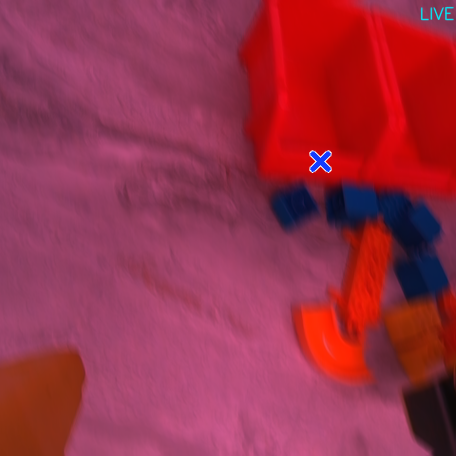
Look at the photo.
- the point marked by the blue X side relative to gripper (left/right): right
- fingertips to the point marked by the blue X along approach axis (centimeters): 25.9
